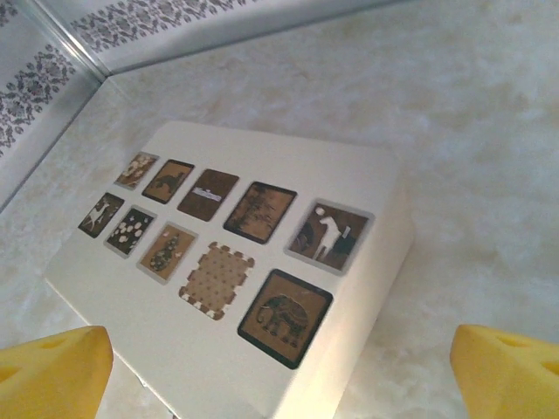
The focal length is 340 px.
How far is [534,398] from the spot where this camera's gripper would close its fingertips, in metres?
0.056

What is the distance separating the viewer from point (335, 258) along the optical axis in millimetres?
175

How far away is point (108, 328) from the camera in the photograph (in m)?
0.214

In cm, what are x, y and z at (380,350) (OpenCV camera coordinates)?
(6.5, 8.9, 22.2)

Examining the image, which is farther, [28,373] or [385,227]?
[385,227]

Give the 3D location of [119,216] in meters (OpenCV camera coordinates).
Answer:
(-0.130, 0.002, 0.277)

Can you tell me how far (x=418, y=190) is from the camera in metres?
0.274

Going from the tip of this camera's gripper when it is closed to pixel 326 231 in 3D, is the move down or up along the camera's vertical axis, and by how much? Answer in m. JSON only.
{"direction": "up", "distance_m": 0.025}

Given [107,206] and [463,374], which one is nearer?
[463,374]

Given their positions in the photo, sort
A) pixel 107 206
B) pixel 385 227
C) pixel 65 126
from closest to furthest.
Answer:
pixel 385 227 → pixel 107 206 → pixel 65 126

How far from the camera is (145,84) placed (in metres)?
0.633

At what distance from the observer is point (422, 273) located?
0.238 m

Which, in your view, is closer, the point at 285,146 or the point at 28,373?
the point at 28,373

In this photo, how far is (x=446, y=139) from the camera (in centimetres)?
29.0

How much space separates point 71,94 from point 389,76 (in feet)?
2.306

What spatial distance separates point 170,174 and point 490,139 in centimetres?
25.9

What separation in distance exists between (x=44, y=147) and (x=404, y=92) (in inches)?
28.16

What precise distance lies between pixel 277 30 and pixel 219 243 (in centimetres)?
46.4

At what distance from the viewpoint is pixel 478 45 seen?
13.14 inches

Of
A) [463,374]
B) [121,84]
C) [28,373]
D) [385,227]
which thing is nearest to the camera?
[28,373]

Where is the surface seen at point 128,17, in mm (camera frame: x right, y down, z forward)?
(-285, -371, 643)

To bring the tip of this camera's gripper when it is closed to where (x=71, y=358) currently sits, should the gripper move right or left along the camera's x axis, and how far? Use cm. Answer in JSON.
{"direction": "left", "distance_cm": 4.8}

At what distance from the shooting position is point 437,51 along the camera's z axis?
35.5 cm

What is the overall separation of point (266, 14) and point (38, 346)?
1.925 feet

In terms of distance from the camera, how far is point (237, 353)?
16.9cm

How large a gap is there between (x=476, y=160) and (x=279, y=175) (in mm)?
162

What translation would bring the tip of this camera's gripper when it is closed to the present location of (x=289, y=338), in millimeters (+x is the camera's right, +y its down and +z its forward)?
(4, 24, 69)
